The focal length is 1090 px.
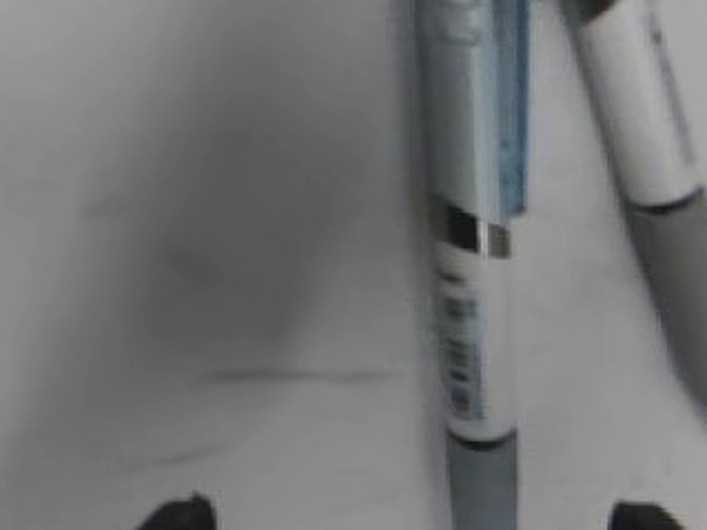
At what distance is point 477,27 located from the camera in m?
0.155

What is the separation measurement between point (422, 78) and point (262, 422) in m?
0.066

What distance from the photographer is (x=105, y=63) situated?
0.159m

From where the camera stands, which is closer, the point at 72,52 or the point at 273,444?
the point at 72,52

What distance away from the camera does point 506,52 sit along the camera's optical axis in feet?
0.520

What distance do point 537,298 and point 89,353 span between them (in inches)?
3.00

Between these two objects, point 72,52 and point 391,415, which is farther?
point 391,415

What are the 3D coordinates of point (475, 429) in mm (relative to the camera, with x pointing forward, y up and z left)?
(183, -28, -21)

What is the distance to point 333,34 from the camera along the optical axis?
164 mm

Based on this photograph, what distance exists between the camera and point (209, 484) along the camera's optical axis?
19.1 centimetres

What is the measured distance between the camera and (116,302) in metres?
0.174

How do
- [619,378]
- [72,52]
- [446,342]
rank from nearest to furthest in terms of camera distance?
[72,52] < [446,342] < [619,378]

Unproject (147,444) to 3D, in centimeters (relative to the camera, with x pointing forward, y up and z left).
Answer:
(18.5, -3.0, 3.5)

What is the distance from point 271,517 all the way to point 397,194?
0.064 metres

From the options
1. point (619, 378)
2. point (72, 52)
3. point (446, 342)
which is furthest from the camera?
point (619, 378)

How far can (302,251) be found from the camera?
177 mm

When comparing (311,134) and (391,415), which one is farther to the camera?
(391,415)

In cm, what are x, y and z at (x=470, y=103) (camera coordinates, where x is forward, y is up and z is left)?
(15.9, 2.4, -1.7)

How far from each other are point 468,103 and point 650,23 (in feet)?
0.104

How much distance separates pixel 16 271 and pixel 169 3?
1.86 inches

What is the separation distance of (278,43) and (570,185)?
5.5 centimetres

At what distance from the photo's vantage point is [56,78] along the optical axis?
159 millimetres

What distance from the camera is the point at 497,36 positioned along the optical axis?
0.515 feet
